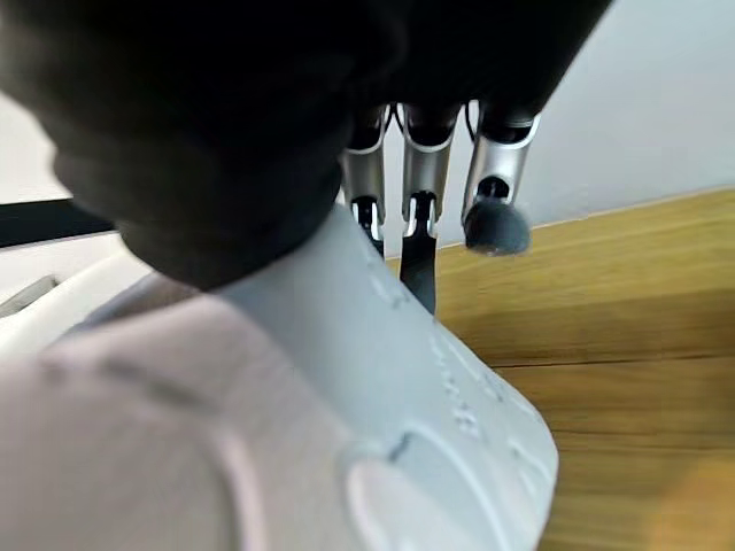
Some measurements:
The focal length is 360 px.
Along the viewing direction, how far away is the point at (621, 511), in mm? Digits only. 130
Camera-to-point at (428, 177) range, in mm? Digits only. 128
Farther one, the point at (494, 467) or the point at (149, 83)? point at (494, 467)
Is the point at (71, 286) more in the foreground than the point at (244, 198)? nope
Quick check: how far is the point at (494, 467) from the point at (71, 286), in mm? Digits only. 238
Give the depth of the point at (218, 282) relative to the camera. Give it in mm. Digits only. 63
